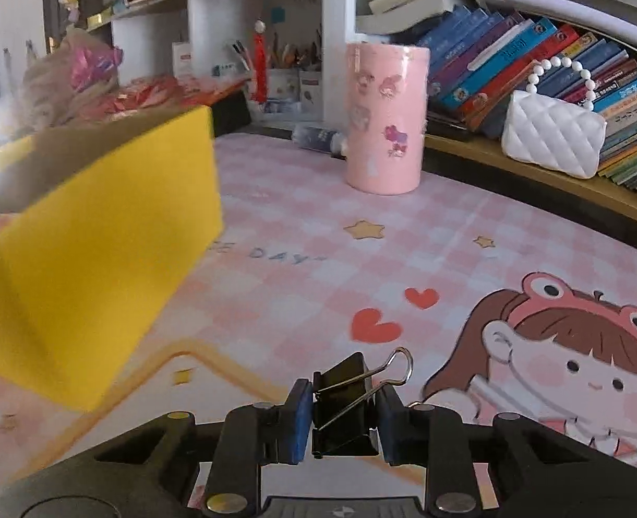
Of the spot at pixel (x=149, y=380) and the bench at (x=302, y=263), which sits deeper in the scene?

bench at (x=302, y=263)

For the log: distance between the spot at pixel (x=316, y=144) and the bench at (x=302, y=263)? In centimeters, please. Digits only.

27.7

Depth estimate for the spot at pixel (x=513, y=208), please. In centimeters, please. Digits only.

39.7

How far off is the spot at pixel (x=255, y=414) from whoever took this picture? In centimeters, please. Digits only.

8.8

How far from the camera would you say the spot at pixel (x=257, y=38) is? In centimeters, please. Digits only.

54.3

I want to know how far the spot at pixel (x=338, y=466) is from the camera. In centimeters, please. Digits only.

16.6

